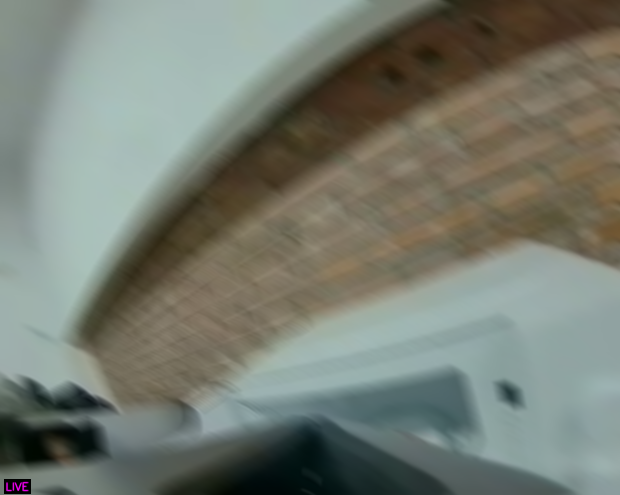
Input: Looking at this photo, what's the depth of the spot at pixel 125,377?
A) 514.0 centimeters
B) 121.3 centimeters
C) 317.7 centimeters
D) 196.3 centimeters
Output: B)
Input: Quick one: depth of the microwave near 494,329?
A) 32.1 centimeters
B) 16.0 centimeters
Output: B)
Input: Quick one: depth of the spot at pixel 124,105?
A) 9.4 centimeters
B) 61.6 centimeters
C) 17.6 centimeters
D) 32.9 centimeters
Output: B)
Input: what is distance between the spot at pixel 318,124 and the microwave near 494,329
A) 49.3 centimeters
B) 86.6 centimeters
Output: A)
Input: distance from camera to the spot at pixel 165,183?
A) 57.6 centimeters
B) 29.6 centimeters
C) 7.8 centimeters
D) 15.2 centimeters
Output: A)
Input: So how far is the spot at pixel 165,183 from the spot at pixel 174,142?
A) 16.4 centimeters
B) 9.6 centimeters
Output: B)
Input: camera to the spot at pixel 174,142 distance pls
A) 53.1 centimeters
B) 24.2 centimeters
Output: A)
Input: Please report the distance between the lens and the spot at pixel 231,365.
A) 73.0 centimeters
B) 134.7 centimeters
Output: A)
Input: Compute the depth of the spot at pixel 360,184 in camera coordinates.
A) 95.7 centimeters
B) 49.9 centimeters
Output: B)
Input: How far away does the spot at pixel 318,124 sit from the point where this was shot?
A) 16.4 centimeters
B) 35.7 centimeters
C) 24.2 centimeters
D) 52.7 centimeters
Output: D)
